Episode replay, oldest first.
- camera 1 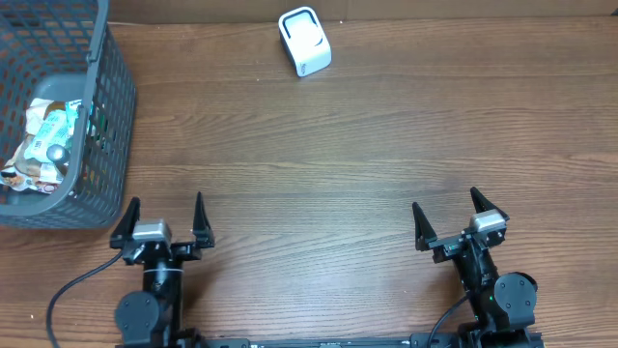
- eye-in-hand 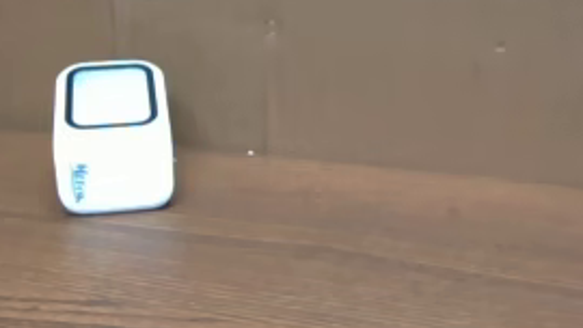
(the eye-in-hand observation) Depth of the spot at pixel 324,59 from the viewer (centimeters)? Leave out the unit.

61.2

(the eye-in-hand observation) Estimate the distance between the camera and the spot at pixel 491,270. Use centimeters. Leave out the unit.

48.4

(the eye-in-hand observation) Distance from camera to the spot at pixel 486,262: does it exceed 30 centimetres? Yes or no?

Yes

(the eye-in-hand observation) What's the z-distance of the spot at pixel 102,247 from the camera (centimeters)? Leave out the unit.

50.0

